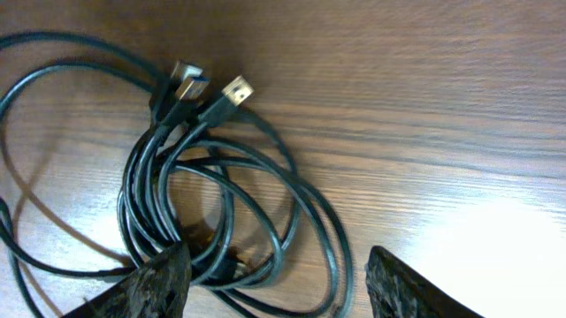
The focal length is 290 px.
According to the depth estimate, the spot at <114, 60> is 0.187m from the camera.
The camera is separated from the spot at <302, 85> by 0.165m.
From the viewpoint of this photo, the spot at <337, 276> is 0.189m away.
